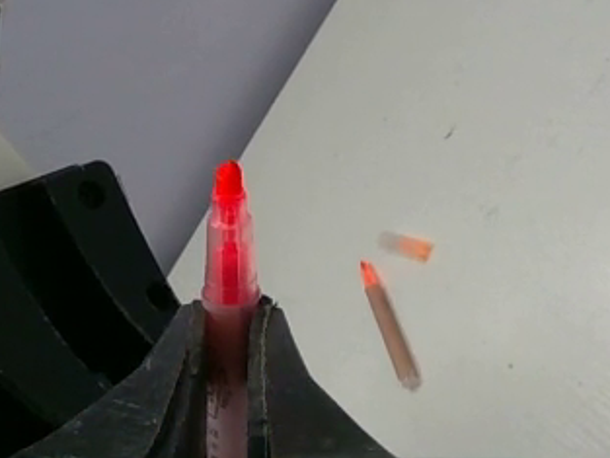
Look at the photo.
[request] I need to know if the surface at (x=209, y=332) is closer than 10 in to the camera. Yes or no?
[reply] Yes.
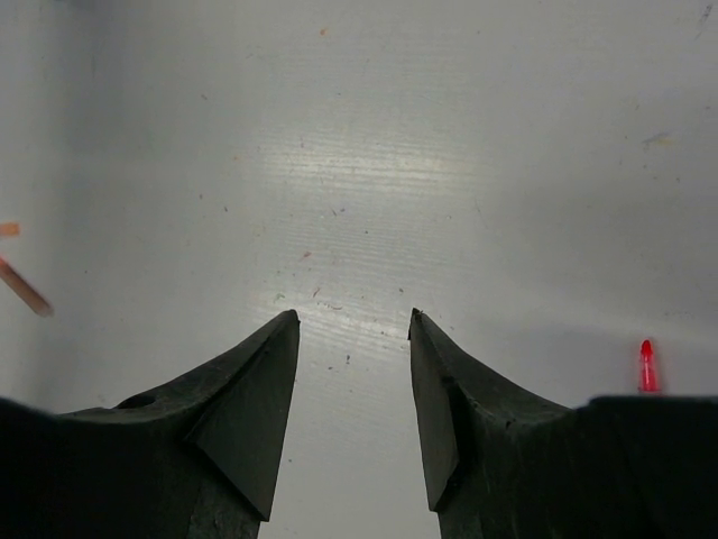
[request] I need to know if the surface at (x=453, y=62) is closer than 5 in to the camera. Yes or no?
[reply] No.
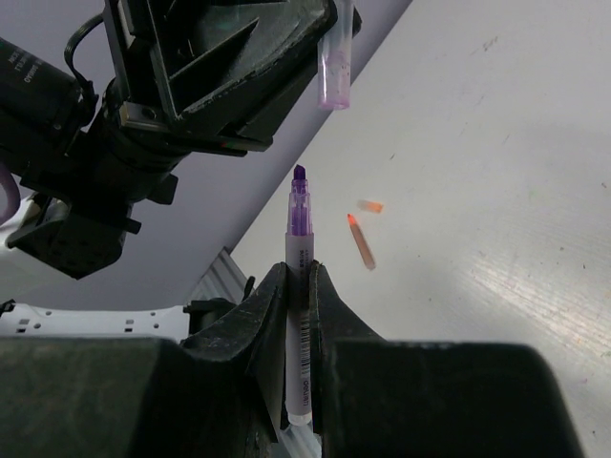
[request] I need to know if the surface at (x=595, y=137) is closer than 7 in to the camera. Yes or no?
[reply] No.
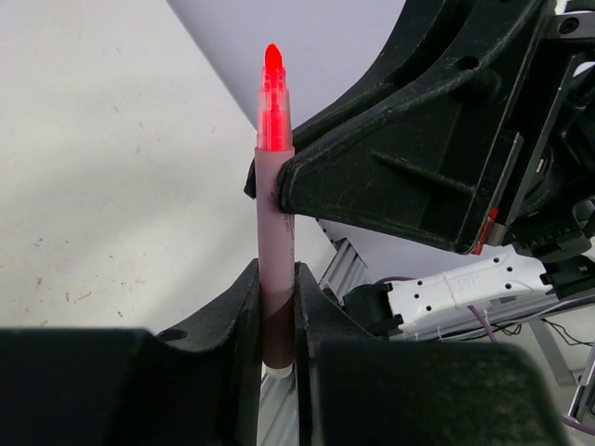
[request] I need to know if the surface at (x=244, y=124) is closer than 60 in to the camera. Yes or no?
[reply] Yes.
